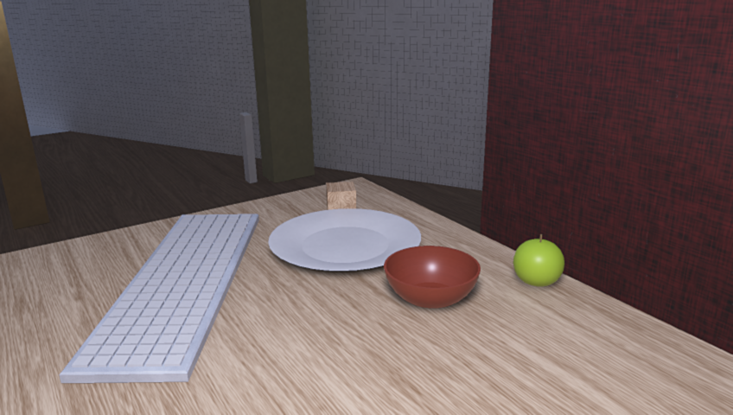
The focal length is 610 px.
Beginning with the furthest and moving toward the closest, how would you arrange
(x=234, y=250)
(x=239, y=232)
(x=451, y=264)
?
(x=239, y=232)
(x=234, y=250)
(x=451, y=264)

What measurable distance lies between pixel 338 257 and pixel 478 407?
1.169 feet

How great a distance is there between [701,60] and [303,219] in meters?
0.680

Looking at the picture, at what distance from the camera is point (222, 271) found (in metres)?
0.816

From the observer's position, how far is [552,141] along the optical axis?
1.243 meters

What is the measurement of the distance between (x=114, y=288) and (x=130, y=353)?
0.197 meters

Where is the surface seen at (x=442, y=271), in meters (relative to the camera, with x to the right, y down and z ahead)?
(0.102, 0.085, 0.804)

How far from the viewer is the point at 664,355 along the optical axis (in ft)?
2.129

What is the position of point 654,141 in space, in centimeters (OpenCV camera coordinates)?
(50.1, -11.5, 105.2)

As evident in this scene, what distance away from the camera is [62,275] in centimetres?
84.7

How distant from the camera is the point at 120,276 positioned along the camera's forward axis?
84.2cm

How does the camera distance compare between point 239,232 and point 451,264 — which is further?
point 239,232

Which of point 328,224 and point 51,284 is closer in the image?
point 51,284

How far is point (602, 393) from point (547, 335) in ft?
0.346

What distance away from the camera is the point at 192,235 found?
3.046 feet

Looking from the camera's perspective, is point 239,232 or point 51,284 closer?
point 51,284

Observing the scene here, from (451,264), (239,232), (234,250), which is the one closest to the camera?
(451,264)

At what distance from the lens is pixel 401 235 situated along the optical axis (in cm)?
93.0

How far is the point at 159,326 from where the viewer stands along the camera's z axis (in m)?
0.688

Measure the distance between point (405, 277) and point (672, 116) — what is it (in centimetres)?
56.6

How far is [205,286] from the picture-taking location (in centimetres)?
77.4

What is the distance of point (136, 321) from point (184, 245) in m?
0.204

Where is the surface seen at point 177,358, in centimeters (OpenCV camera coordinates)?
(-19.6, 15.7, 62.9)
